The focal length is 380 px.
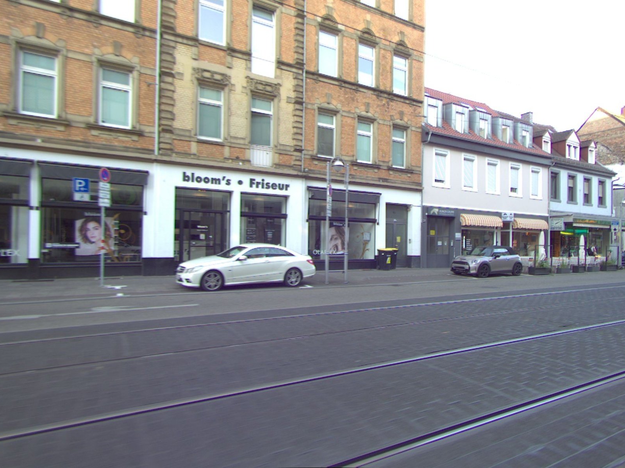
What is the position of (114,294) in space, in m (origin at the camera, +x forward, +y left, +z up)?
(10.28, 5.20, -1.53)

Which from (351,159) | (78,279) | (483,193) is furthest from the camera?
(483,193)

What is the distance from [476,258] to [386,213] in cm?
523

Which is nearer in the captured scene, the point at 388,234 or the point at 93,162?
the point at 93,162

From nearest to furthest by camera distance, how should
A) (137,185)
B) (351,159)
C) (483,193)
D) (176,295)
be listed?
1. (176,295)
2. (137,185)
3. (351,159)
4. (483,193)

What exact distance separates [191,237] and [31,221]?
5.19 metres

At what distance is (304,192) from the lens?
58.7ft

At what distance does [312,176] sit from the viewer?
18.0 meters

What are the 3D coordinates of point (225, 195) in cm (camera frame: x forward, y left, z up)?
(1686, 378, 161)

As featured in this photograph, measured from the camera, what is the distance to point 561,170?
28387 millimetres

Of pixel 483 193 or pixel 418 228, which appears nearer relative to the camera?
pixel 418 228

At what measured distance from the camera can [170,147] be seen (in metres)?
14.9

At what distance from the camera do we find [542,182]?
89.1 feet

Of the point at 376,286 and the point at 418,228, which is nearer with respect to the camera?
the point at 376,286

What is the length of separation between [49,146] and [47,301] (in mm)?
6377

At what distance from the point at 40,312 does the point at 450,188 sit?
20.5 m

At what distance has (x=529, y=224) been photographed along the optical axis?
25456mm

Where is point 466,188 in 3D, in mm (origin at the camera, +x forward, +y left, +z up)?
(23292, -9475, 2708)

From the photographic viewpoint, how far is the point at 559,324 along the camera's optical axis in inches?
255

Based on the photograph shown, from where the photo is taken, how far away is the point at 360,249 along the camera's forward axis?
21.1m

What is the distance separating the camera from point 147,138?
14757mm

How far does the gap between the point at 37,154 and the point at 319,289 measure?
10.4 m

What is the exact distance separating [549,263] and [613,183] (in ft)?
57.6
